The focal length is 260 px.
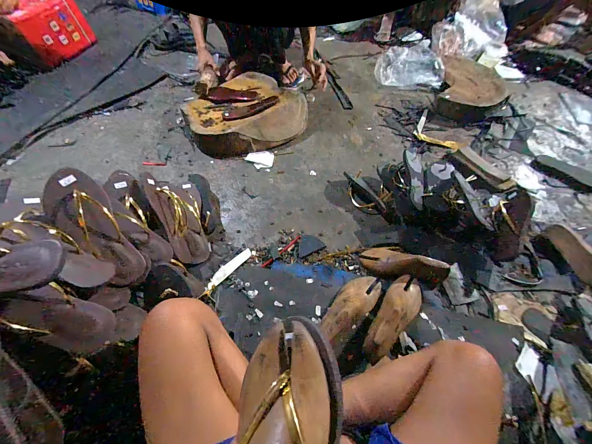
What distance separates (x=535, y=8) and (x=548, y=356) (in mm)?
1742

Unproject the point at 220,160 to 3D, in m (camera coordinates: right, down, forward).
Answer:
(-0.281, -0.230, 0.976)

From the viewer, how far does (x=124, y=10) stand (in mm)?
1484

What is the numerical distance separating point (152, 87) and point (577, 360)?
177.9cm

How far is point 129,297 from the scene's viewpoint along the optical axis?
0.495 meters

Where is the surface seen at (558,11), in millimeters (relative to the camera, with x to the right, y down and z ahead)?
(1313, -1051, 1302)

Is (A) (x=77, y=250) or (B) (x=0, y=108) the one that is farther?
(B) (x=0, y=108)

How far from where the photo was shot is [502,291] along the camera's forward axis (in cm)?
70.8

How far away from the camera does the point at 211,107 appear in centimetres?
107.2

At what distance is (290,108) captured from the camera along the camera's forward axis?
999 millimetres

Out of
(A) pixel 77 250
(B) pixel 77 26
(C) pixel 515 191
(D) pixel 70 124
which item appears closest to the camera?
(A) pixel 77 250

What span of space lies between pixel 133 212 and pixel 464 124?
4.104 feet

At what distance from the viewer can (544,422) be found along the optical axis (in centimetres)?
54.3

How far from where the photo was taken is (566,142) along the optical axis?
1.033 m

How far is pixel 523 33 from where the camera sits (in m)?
1.435

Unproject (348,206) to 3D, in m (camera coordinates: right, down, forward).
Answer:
(0.175, -0.050, 0.861)

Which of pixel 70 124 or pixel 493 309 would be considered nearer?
pixel 493 309

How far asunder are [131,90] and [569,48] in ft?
6.898

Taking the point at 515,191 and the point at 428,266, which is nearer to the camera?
the point at 428,266

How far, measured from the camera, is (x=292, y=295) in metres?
0.670

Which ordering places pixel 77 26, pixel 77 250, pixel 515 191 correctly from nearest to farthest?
pixel 77 250
pixel 515 191
pixel 77 26

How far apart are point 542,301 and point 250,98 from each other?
1.196 m

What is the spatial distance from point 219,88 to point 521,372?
1382 mm
